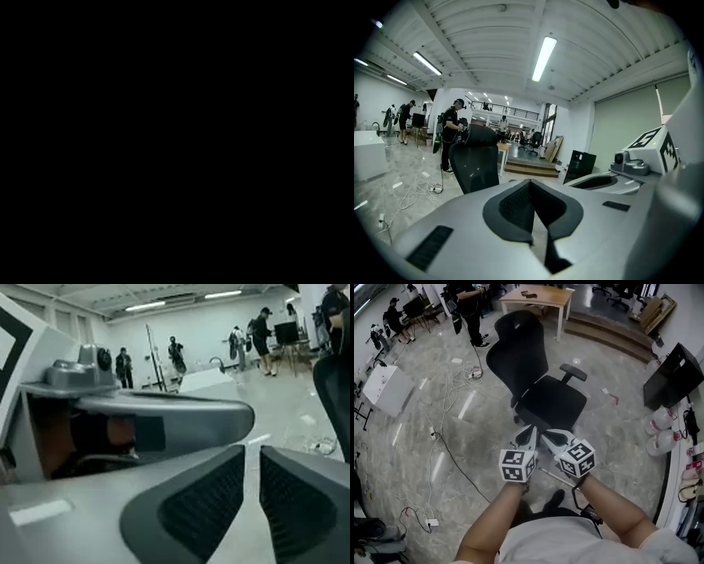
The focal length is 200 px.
The camera sees pixel (x=342, y=384) at a depth of 0.5 m.
The estimated depth of pixel (x=294, y=411) from the camera is 2.3 m.
Pixel (x=294, y=411) and pixel (x=338, y=296) sit about 1.6 m from each other.
Along the camera's viewing axis, pixel (x=338, y=296) is 1.1 m out.
